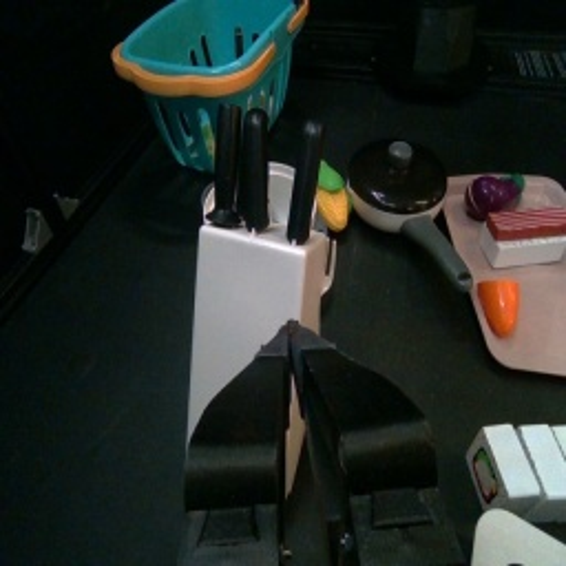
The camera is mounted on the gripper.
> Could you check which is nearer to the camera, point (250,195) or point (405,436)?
point (405,436)
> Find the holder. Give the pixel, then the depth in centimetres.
(257,299), 22 centimeters
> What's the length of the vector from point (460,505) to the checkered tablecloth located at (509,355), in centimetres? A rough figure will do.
I can't find the checkered tablecloth in this picture.
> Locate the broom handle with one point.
I don't see any broom handle in this image.
